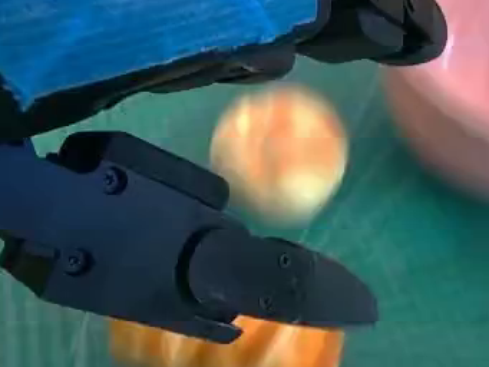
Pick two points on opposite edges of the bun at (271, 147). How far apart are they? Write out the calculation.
True size ≈ 7.8 cm
Edges: (218, 120), (341, 182)
Size in pixels = √((341 - 218)² + (182 - 120)²) = 138 px
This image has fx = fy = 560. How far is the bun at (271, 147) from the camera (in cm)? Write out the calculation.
Depth = focal length × true size / size in pixels = 560 × 7.8 / 138 = 31.7 cm
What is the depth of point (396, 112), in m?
0.360
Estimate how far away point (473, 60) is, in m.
0.429
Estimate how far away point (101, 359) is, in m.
0.269
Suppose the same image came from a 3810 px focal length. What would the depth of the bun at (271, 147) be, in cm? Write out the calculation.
Depth = focal length × true size / size in pixels = 3810 × 7.8 / 138 = 215.3 cm
